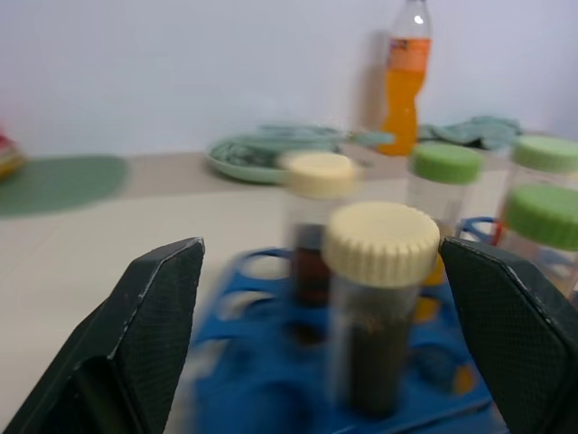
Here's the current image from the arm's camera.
The dark tube at (x=377, y=306) or point (x=469, y=252), which one's closer?
point (x=469, y=252)
Point (x=472, y=349) or point (x=404, y=247), which one's closer?
point (x=472, y=349)
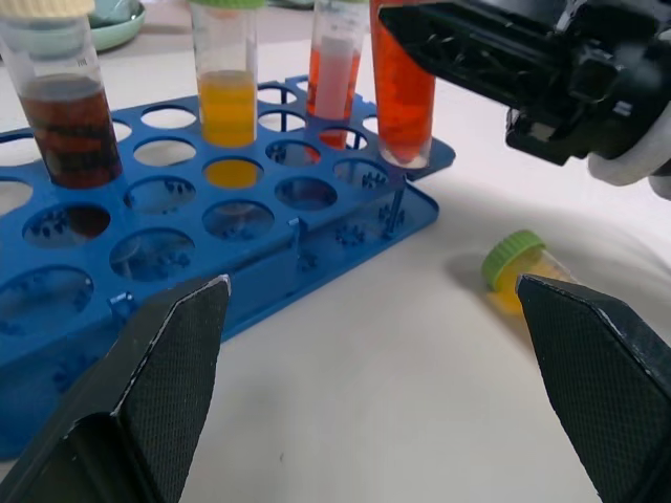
Point (x=180, y=463) or the paler red tube at (x=337, y=73), which one's closer?
point (x=180, y=463)
Point (x=412, y=468) or point (x=428, y=303), which one's closer?
point (x=412, y=468)
